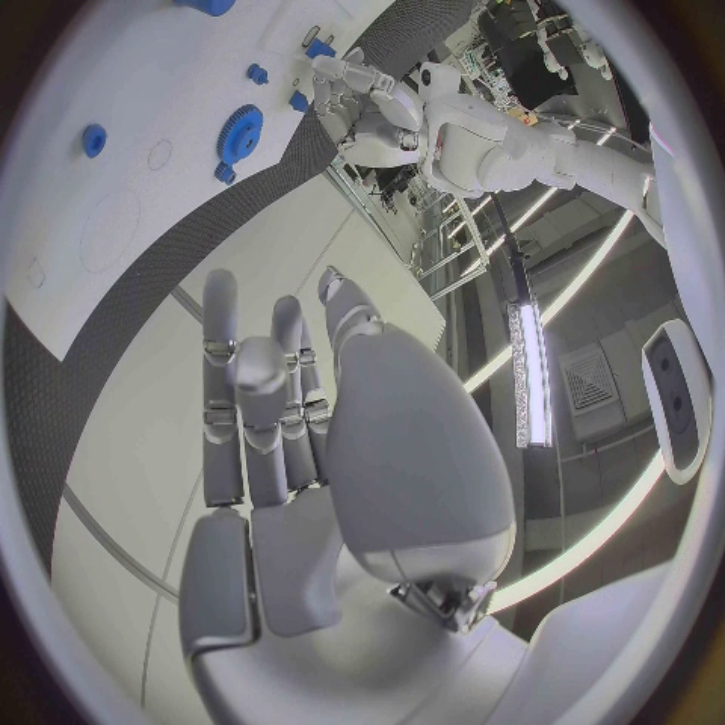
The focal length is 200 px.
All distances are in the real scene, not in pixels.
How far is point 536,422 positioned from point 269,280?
1.369m

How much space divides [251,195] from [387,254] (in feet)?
4.147

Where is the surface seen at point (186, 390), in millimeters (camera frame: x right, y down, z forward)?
(-921, 122, 888)

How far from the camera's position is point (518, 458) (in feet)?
5.474

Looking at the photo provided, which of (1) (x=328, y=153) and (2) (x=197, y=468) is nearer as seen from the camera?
(1) (x=328, y=153)

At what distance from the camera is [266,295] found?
1.156 m

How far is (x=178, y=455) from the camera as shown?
0.873m

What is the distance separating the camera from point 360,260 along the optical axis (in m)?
1.379

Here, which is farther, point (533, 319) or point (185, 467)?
point (185, 467)

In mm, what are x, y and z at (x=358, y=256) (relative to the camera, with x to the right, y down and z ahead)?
(18, -598, 1368)

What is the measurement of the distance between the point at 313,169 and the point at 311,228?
0.735 m

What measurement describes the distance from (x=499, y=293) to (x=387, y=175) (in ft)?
6.397

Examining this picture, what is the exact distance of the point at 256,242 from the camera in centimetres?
103.4

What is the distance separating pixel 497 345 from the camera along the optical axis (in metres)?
2.195

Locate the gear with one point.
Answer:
(239, 132)

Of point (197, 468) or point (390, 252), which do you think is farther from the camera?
point (390, 252)

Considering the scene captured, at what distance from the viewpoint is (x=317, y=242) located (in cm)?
124.3

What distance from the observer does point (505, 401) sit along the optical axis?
1.970 m
